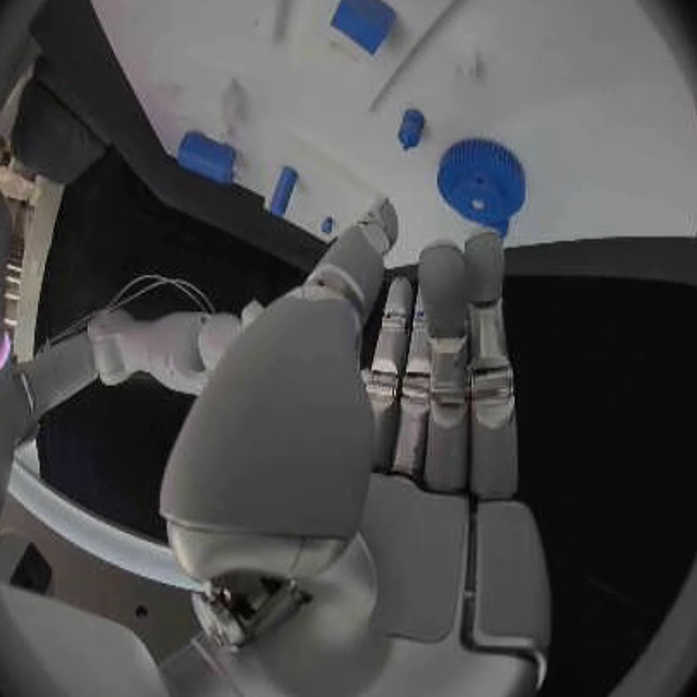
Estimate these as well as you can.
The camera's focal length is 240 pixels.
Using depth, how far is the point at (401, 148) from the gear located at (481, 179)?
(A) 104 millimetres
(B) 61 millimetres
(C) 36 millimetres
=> (B) 61 millimetres
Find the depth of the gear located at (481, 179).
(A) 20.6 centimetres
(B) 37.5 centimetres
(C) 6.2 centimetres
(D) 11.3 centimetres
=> (D) 11.3 centimetres
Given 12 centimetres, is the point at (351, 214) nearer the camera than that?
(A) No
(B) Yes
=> (A) No
